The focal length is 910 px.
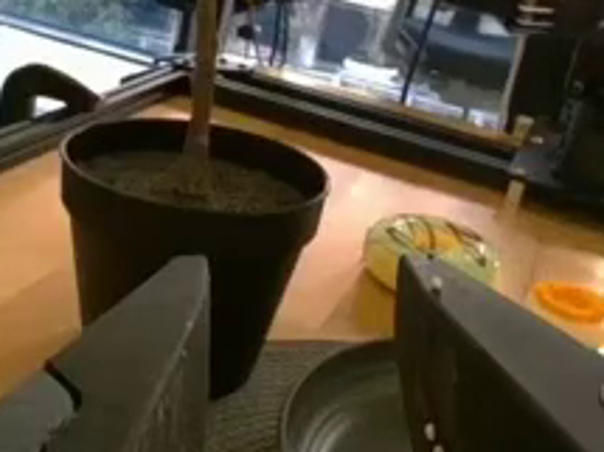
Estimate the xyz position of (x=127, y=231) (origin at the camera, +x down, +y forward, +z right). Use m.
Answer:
(0.002, 0.361, -0.070)

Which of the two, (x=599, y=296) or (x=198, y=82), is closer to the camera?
(x=198, y=82)

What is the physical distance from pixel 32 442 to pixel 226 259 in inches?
12.00

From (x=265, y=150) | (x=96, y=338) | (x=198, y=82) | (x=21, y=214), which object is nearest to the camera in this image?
(x=96, y=338)

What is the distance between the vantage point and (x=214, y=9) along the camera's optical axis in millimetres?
375

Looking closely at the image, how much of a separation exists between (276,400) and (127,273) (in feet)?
0.324

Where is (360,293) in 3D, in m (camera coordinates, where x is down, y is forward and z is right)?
(0.039, 0.546, 0.033)

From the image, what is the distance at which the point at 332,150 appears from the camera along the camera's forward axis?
0.777m

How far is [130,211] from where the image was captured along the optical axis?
356 mm

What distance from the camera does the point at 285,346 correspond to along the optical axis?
1.536 ft

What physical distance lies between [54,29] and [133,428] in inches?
161.62

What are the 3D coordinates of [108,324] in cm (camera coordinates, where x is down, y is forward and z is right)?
(0.9, 8.4, -1.8)

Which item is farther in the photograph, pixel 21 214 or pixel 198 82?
pixel 21 214

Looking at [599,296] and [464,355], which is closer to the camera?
[464,355]

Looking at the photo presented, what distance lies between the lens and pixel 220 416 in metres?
0.403

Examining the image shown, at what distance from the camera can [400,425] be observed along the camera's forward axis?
1.361ft

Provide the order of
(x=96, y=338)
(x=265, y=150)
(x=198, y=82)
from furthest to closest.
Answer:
(x=265, y=150), (x=198, y=82), (x=96, y=338)

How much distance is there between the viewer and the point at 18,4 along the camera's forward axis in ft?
12.881

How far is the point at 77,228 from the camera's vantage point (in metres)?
0.382

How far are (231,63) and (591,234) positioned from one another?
0.369m

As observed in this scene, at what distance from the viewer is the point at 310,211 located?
0.385 metres

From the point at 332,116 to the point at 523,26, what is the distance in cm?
24.0

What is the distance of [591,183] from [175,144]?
40.5 centimetres
